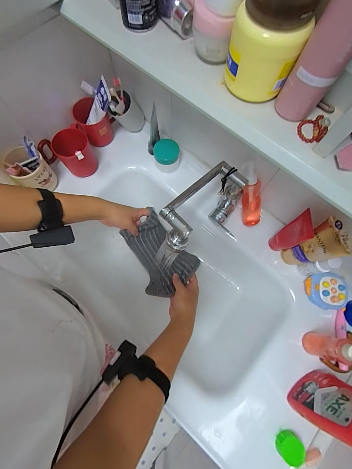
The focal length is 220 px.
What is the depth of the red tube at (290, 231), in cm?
49.9
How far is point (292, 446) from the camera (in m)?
0.402
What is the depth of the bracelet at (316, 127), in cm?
27.6
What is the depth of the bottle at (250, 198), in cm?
52.9
